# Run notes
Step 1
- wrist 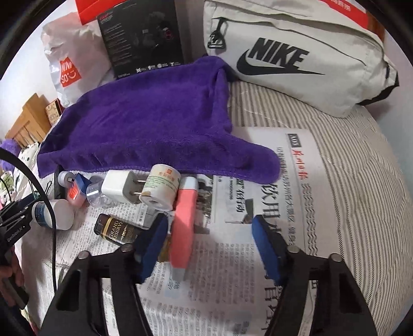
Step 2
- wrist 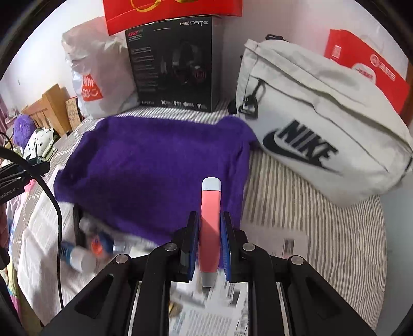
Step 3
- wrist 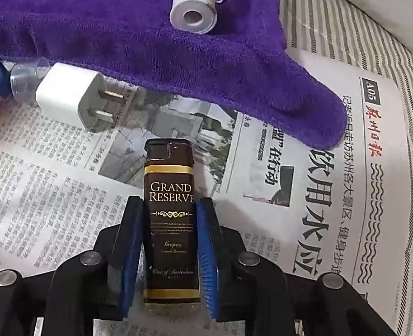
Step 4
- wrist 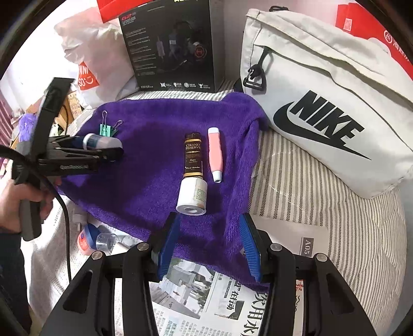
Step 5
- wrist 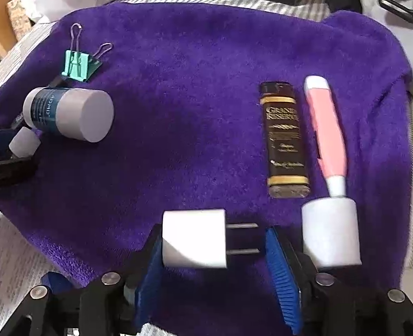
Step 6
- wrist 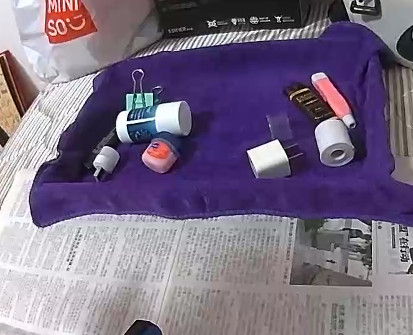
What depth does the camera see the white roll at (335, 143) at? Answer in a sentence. In this image, the depth of the white roll at (335, 143) is roughly 0.299m.
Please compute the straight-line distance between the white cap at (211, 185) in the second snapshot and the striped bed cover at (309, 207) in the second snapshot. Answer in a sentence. A straight line from the white cap at (211, 185) in the second snapshot to the striped bed cover at (309, 207) in the second snapshot would be 0.189m long.
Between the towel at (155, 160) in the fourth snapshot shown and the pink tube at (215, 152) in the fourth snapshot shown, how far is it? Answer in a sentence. A straight line from the pink tube at (215, 152) in the fourth snapshot shown to the towel at (155, 160) in the fourth snapshot shown would be 0.086m long.
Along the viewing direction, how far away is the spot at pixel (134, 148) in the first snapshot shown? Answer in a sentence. The camera's distance to the spot at pixel (134, 148) in the first snapshot shown comes out to 0.135m.
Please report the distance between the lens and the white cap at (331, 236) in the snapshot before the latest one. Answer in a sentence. From where the picture was taken, the white cap at (331, 236) in the snapshot before the latest one is about 0.097m away.
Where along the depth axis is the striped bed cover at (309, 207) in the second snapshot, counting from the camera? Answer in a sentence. Relative to the camera, the striped bed cover at (309, 207) in the second snapshot sits at a depth of 0.220m.
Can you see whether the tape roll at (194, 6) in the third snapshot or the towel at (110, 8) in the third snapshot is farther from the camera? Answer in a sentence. Of the pair the tape roll at (194, 6) in the third snapshot and the towel at (110, 8) in the third snapshot, the one farther out is the towel.
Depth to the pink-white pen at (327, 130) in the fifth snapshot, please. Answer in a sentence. Measured from the camera, the pink-white pen at (327, 130) in the fifth snapshot is 0.137m away.
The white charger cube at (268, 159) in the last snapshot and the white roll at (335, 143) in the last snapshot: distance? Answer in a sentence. The distance from the white charger cube at (268, 159) in the last snapshot to the white roll at (335, 143) in the last snapshot is 0.057m.
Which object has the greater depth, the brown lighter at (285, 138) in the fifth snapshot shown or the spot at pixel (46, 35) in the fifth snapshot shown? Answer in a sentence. In terms of distance to the camera, between the brown lighter at (285, 138) in the fifth snapshot shown and the spot at pixel (46, 35) in the fifth snapshot shown the larger belongs to the spot at pixel (46, 35) in the fifth snapshot shown.
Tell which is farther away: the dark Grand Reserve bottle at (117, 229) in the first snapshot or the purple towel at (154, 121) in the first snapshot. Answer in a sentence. As for the dark Grand Reserve bottle at (117, 229) in the first snapshot and the purple towel at (154, 121) in the first snapshot, the farther away is the purple towel.
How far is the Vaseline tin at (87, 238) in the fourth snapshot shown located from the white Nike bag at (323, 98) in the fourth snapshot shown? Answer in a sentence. Going straight from the Vaseline tin at (87, 238) in the fourth snapshot shown to the white Nike bag at (323, 98) in the fourth snapshot shown covers 0.325m.
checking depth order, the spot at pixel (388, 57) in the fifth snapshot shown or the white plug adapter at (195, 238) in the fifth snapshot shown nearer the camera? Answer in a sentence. Of the two, the spot at pixel (388, 57) in the fifth snapshot shown and the white plug adapter at (195, 238) in the fifth snapshot shown, the one nearest the camera is the white plug adapter at (195, 238) in the fifth snapshot shown.
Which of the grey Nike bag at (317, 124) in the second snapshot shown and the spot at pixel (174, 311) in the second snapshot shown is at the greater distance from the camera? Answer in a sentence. Measured from the camera, the farther of the grey Nike bag at (317, 124) in the second snapshot shown and the spot at pixel (174, 311) in the second snapshot shown is the grey Nike bag at (317, 124) in the second snapshot shown.
